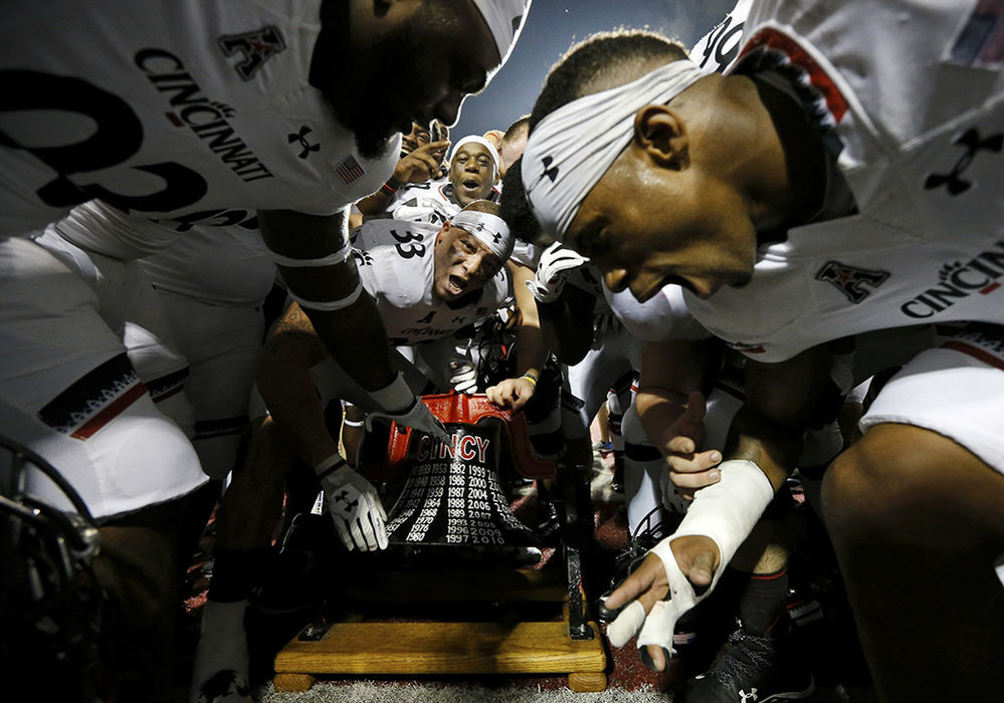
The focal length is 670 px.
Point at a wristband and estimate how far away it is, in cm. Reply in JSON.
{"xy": [315, 261], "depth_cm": 96.7}
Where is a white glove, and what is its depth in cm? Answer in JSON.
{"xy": [353, 505], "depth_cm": 103.9}
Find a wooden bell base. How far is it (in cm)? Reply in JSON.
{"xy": [448, 636], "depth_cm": 98.6}
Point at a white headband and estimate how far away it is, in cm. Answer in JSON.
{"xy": [591, 142], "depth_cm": 64.4}
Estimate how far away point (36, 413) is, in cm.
61.1
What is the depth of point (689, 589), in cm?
65.4
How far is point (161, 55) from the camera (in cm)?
57.1
